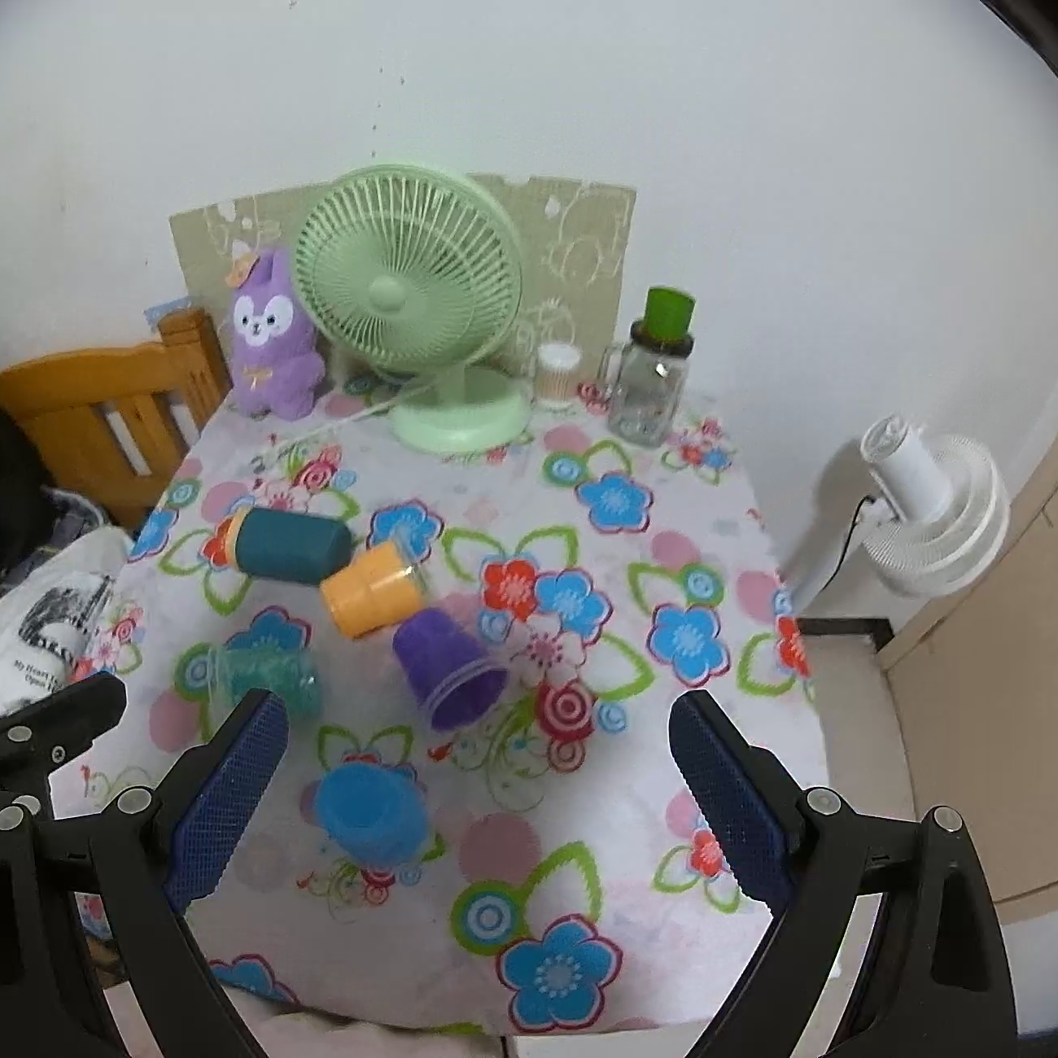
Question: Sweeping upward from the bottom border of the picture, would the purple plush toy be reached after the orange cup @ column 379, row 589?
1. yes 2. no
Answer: 1. yes

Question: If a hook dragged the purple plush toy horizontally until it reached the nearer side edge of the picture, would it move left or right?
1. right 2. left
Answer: 2. left

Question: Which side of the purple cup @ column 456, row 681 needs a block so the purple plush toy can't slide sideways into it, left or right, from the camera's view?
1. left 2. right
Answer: 1. left

